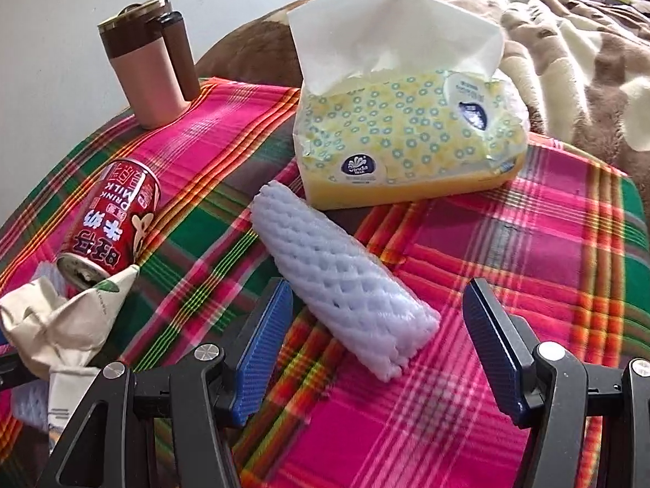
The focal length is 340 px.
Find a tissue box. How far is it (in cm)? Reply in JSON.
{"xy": [414, 138], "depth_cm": 18.4}
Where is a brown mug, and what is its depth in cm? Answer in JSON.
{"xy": [146, 41], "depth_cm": 25.0}
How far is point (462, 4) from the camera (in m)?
0.75
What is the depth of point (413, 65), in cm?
20.1
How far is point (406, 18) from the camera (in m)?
0.19
